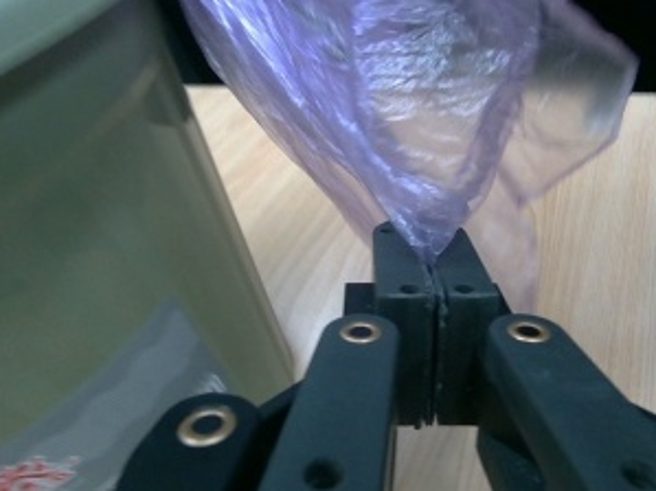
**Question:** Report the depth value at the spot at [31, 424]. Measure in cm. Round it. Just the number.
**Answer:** 12

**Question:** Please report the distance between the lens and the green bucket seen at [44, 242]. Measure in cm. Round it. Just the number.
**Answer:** 11

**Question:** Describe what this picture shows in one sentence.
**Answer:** A black gripper pinches a piece of thin, translucent purple plastic above a light wood-grain surface, with a greenish container on the left.

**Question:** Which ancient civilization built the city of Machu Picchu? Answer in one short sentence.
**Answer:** The Inca built Machu Picchu.

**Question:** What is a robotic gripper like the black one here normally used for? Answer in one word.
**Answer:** Grasping

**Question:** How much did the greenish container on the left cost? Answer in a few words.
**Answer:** Can't tell from the photo.

